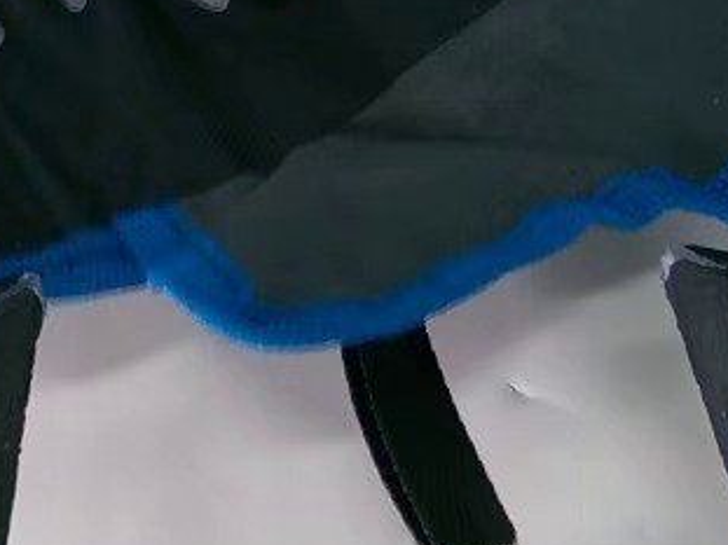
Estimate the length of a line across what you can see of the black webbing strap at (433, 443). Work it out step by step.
Real size ≈ 1.3 cm
Edge pixels: (378, 469), (465, 430)
Size in the image = √((465 - 378)² + (469 - 430)²) = 95 px
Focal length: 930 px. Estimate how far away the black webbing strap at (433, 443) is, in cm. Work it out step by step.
Depth = focal length × real size / size in the image = 930 × 1.3 / 95 = 12.7 cm
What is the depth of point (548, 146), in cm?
13.3
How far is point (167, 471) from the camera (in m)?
0.138
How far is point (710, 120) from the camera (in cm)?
13.2
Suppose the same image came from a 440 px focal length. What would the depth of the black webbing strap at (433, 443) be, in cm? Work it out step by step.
Depth = focal length × real size / size in the image = 440 × 1.3 / 95 = 6.0 cm
